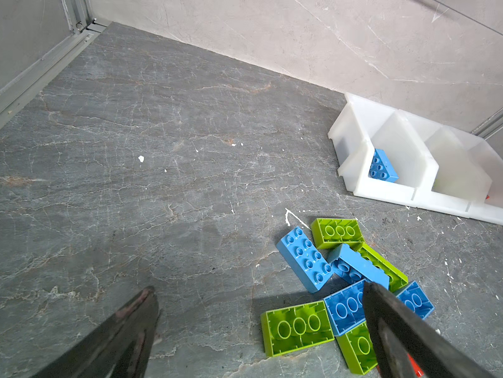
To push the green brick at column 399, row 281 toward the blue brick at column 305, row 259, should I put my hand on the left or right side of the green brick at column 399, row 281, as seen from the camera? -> Right
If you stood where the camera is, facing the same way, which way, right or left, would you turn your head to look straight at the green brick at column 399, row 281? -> Right
